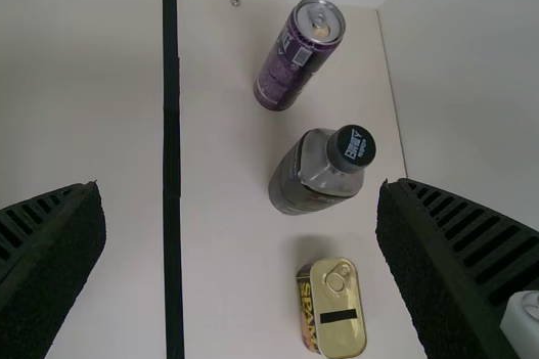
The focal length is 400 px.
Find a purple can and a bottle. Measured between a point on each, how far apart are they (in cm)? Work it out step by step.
Purple can: at (315, 26), depth ≈ 38.7 cm
Bottle: at (320, 174), depth ≈ 36.3 cm
Gap in the image plane ≈ 14.2 cm
Depth gap = 38.7 − 36.3 = 2.4 cm
Total distance = √(gap in the image plane² + depth gap²) = √(14.2² + 2.4²) = 14.4 cm
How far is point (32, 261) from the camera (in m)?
0.076
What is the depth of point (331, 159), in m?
0.346
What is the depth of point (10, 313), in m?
0.068
